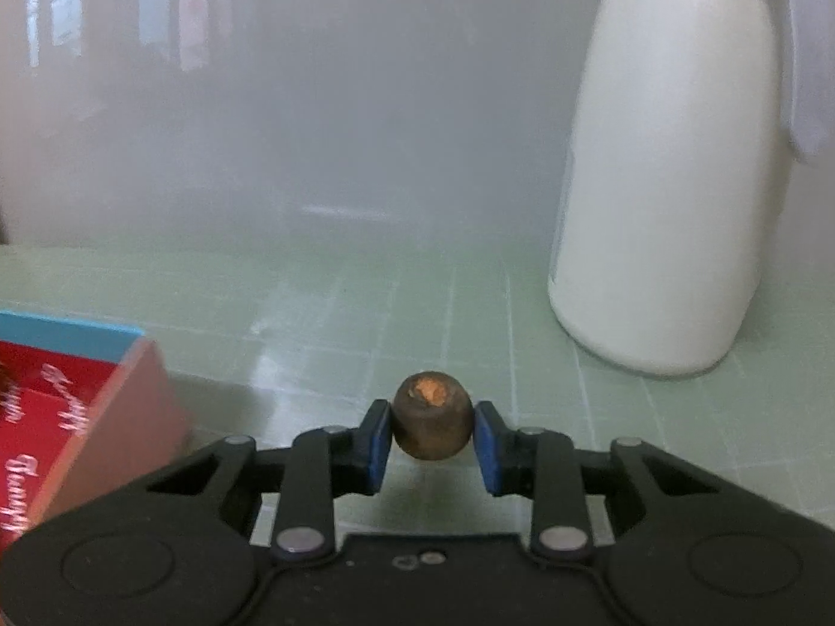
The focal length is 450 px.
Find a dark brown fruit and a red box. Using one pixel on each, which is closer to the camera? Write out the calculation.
Dark brown fruit: pixel (432, 413), depth ≈ 12.4 cm
Red box: pixel (72, 411), depth ≈ 18.0 cm
Comparison: 12.4 < 18.0
Closer: dark brown fruit
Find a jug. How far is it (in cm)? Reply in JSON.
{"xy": [712, 56], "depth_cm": 14.2}
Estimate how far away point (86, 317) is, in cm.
25.3
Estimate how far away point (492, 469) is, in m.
0.099
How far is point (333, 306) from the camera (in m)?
0.280
